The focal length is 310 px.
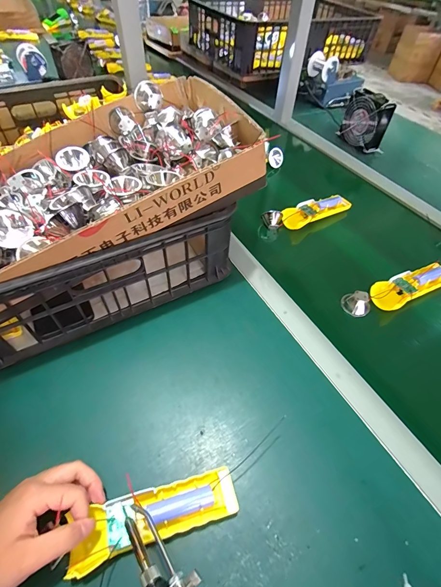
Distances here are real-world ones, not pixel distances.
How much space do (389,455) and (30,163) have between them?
2.002ft

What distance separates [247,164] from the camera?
378 mm

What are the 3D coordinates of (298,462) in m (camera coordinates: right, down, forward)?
(0.091, 0.196, 0.354)

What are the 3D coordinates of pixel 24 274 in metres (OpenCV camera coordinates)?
(-0.214, -0.020, 0.335)

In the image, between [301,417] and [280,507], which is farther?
[301,417]

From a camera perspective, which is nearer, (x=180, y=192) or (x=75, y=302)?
(x=180, y=192)

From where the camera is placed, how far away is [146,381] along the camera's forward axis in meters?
0.419

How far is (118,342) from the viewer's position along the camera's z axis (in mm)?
444

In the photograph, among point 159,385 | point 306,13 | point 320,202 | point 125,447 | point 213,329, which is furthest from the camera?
point 306,13

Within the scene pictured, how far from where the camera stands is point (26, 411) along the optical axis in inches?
15.01

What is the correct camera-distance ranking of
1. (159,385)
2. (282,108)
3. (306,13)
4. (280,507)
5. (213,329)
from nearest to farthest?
(280,507), (159,385), (213,329), (306,13), (282,108)

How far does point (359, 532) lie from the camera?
1.027 feet

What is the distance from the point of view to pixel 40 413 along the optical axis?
0.383m

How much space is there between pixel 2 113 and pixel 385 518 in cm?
95.0

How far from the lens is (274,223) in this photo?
603 millimetres

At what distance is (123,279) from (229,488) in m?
0.280

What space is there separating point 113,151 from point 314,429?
1.473 feet

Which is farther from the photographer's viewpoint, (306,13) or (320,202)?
(306,13)

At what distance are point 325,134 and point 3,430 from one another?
102.5 centimetres

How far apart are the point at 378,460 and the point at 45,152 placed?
0.598 metres

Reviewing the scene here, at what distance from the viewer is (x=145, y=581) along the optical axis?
21.2 centimetres

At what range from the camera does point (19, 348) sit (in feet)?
1.362

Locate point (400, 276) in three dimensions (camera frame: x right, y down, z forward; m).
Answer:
(0.299, -0.028, 0.510)
